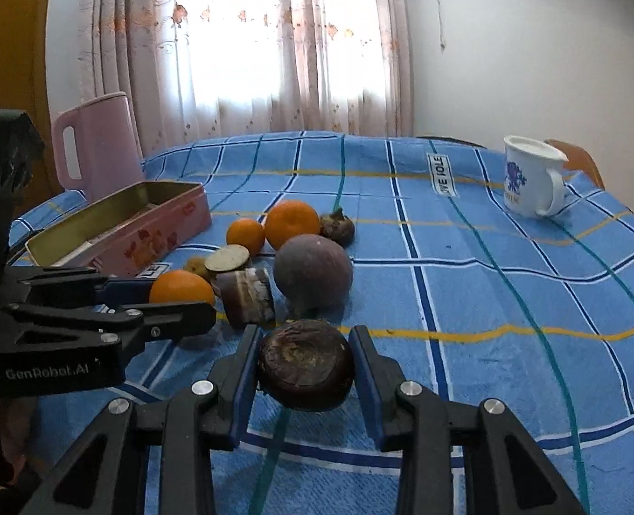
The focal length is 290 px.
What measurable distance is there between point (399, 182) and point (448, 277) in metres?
0.239

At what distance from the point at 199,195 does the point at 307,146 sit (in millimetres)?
244

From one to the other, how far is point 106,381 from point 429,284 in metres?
0.201

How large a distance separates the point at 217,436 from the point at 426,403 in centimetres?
5.8

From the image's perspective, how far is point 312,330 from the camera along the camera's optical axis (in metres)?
0.110

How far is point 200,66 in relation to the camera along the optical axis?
3.220ft

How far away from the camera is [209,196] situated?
397 millimetres

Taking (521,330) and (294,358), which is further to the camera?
(521,330)

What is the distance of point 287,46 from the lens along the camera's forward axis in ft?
3.913

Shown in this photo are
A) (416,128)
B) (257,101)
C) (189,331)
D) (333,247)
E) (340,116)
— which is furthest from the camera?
(416,128)

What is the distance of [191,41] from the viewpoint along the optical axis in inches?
34.53

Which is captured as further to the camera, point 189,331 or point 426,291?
point 426,291

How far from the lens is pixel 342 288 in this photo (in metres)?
0.170

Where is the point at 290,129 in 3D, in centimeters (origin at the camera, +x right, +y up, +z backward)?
(-13.5, 68.7, -142.6)

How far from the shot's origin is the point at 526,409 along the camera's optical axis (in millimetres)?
102

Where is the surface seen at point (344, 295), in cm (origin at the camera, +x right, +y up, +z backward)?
(1.7, -2.3, -17.6)

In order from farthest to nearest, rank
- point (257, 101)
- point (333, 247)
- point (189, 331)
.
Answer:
point (257, 101)
point (333, 247)
point (189, 331)

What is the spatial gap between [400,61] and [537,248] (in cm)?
237.7

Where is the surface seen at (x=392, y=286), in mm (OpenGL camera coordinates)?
(54, -21, -201)

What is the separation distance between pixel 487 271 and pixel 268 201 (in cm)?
26.3

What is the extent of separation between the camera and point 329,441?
109 mm

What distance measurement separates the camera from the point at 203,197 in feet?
0.949

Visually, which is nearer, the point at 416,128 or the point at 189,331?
the point at 189,331
